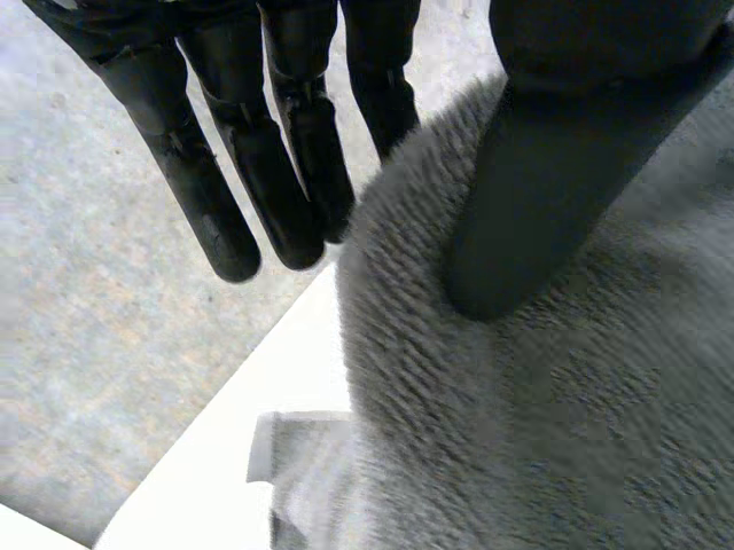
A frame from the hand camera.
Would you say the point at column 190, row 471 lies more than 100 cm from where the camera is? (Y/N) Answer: N.
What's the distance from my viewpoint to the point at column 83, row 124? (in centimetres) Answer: 57.3 cm.
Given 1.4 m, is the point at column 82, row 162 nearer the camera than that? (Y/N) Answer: Y.
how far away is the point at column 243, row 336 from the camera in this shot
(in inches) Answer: 26.1 in.
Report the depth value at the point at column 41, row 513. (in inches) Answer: 23.2 in.
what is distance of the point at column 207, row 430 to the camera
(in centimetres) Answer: 57.1 cm.
